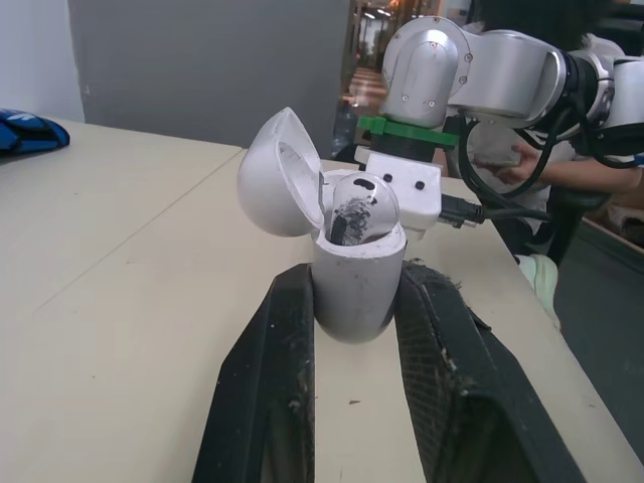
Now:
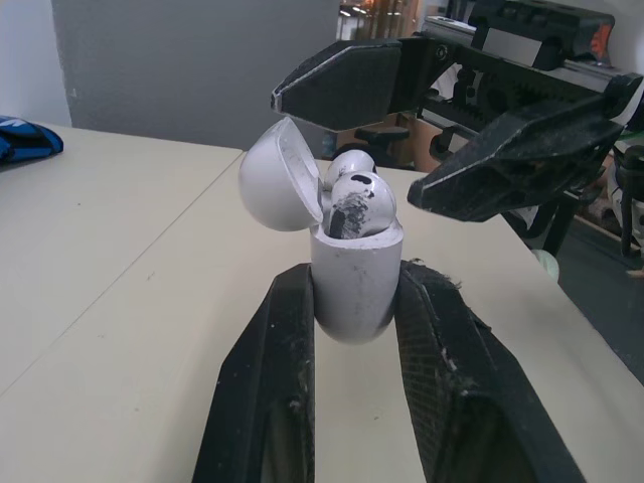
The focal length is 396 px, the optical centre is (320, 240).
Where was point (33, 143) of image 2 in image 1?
[40, 136]
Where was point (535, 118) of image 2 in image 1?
moved
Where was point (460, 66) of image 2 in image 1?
moved
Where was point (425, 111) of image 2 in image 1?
moved
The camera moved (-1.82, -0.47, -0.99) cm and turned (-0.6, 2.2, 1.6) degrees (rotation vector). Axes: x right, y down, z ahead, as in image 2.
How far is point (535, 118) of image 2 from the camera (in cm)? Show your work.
In image 1: it moved, so can't triangulate
Estimated depth ~ 10.1 cm
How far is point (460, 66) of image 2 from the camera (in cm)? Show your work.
In image 1: it moved, so can't triangulate
Estimated depth ~ 14.6 cm
